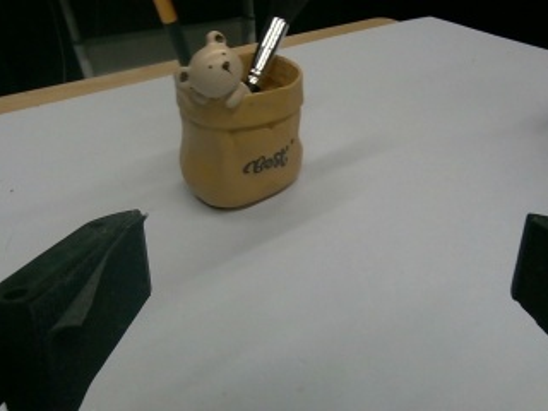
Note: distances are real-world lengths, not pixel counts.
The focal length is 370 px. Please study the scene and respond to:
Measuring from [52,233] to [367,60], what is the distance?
392 mm

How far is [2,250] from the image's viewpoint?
0.22 m

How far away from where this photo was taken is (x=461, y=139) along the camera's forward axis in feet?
1.03

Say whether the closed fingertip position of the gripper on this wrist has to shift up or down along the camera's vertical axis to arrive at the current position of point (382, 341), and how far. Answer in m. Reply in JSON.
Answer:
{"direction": "down", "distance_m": 0.057}

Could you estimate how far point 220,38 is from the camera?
0.20m

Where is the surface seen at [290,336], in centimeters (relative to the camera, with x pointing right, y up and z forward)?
(0.8, -6.3, 17.8)

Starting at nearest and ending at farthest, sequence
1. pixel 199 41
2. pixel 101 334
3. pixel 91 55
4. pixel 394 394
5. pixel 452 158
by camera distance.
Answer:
pixel 101 334 < pixel 394 394 < pixel 452 158 < pixel 91 55 < pixel 199 41

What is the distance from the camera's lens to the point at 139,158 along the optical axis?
29.7 centimetres

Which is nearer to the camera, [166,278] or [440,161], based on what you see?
[166,278]

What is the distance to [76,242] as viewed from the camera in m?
0.07

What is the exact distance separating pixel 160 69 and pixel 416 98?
0.32 meters

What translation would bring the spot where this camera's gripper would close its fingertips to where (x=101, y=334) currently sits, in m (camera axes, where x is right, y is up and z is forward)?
(-0.047, -0.016, -0.042)

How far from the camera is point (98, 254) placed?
71mm

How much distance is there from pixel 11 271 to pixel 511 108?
0.43m

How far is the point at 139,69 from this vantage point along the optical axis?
0.49m

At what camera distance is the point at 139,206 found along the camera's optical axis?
0.25 m

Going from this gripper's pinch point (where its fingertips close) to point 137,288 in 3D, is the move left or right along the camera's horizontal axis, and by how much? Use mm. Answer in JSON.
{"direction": "left", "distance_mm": 46}

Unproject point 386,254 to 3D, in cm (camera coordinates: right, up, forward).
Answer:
(6.7, -2.9, 21.7)

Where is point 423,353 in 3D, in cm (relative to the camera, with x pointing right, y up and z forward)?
(7.0, -6.9, 17.0)

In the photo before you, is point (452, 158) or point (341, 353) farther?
point (452, 158)

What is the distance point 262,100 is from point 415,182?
133mm

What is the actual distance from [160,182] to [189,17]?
1627 mm

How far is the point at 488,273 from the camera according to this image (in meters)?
0.20

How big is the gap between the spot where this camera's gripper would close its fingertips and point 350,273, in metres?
0.10

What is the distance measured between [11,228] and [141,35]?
1.60m

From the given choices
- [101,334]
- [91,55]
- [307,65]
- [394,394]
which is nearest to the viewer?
[101,334]

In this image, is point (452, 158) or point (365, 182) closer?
point (365, 182)
